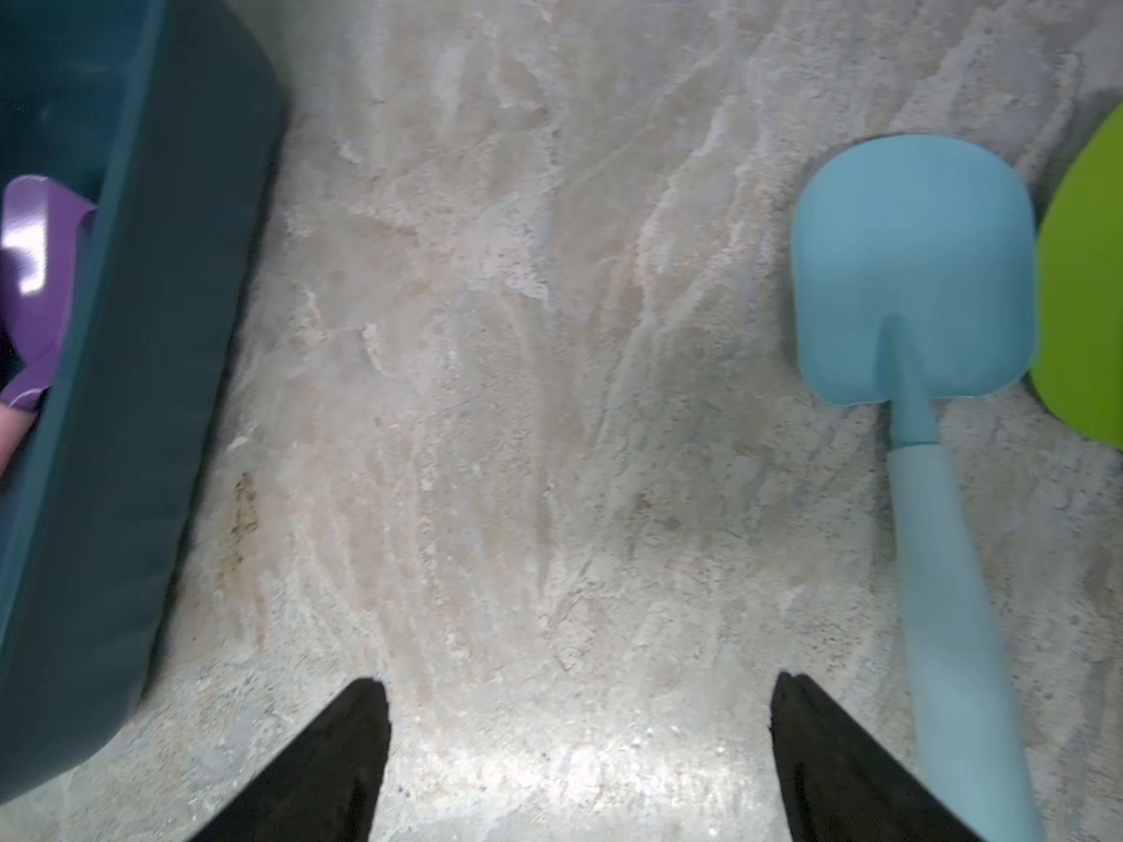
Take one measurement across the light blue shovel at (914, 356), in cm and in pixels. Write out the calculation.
Actual size ≈ 18.9 cm
Endpoints: (911, 136), (920, 759)
Apparent size = sqrt((920 - 911)^2 + (759 - 136)^2) = 623 px
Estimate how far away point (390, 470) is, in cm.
20.4
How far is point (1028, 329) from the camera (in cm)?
16.0
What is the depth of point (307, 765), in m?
0.074
